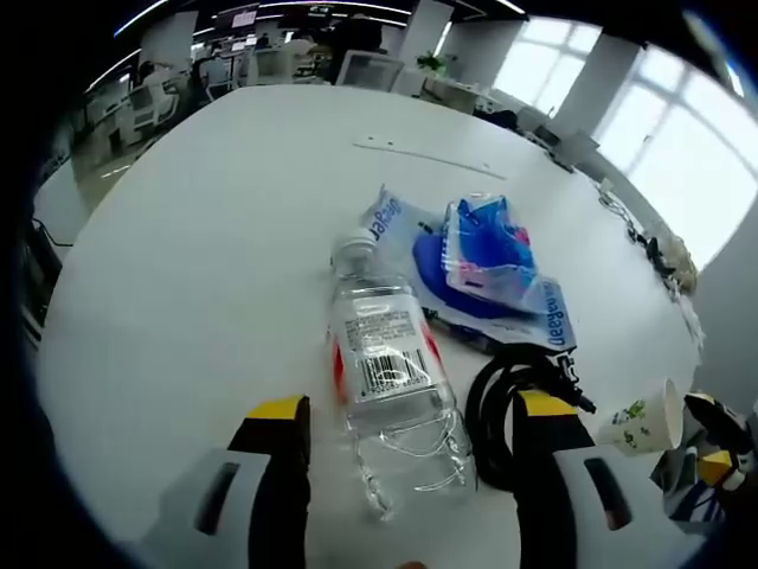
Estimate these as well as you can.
* **the plastic bottle at (411, 445) grasp width (millimeters):** 49
